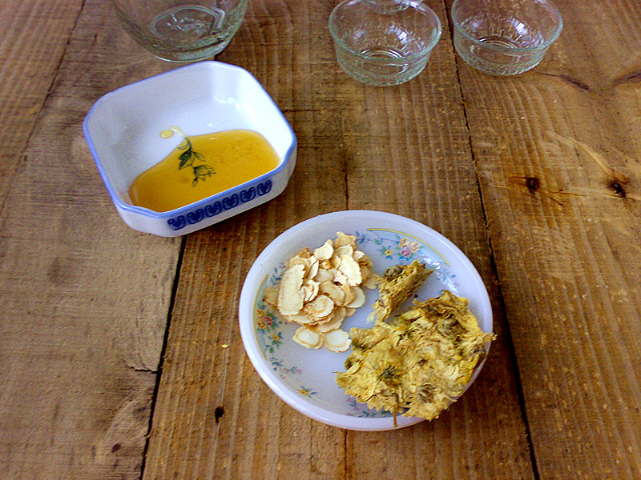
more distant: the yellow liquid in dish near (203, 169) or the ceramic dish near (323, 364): yellow liquid in dish
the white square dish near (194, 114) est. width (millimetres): 113
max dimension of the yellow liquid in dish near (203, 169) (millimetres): 81
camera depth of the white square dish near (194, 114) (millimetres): 434
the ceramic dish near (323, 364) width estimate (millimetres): 109
